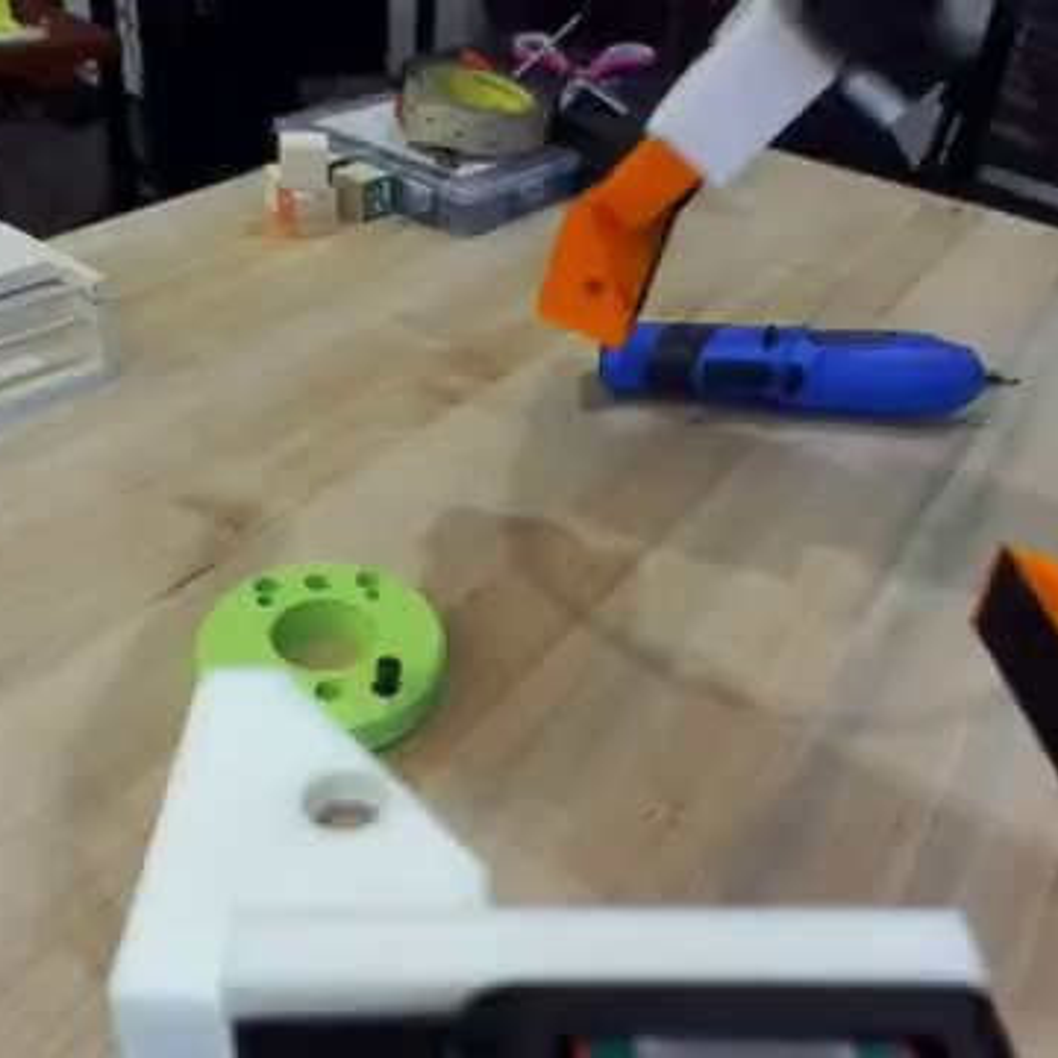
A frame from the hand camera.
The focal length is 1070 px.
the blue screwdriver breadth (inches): 1.7
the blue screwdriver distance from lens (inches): 21.6
